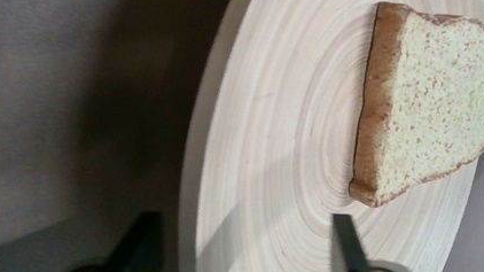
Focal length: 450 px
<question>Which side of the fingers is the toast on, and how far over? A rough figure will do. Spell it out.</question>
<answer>right by four inches</answer>
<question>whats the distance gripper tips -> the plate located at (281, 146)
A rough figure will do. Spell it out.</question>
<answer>two inches</answer>
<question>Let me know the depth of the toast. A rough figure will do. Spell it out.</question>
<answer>eleven inches</answer>
